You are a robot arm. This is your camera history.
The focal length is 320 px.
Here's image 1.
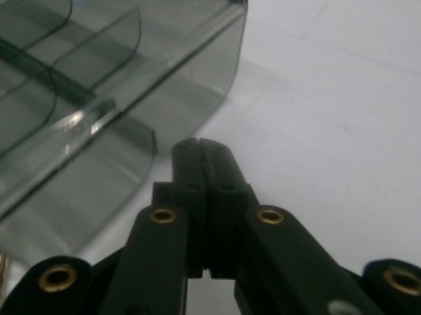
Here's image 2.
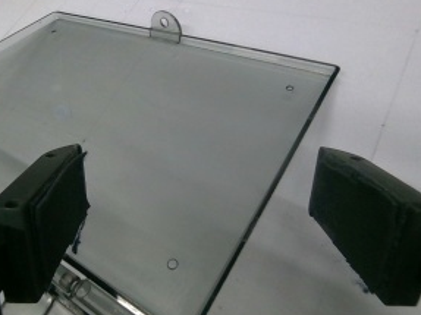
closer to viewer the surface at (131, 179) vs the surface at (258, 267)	surface at (258, 267)
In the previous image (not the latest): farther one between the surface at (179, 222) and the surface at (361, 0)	surface at (361, 0)
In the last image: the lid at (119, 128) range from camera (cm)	15.3
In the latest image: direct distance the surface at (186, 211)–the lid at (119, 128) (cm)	5.7
